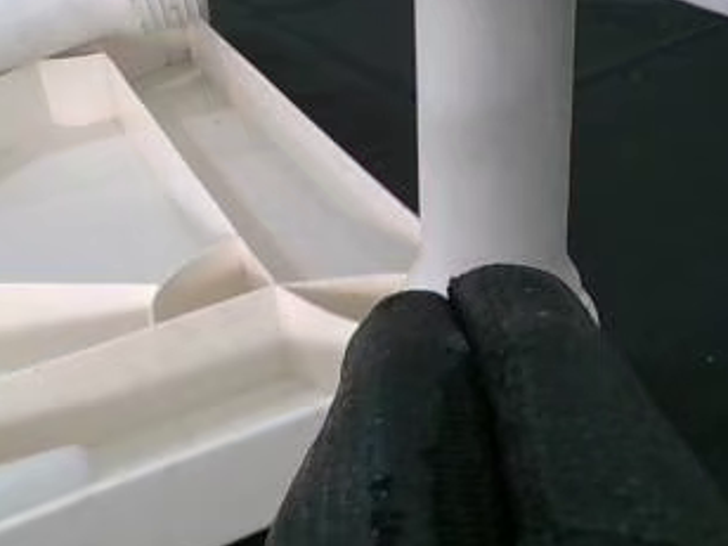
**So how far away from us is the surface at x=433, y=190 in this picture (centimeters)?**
20.4 cm

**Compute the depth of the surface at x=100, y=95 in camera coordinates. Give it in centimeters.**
39.7 cm

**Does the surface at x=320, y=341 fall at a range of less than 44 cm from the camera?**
yes

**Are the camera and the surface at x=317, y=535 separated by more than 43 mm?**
yes

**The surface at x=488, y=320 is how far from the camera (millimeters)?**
83 mm

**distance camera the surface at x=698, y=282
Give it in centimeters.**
29.4 cm

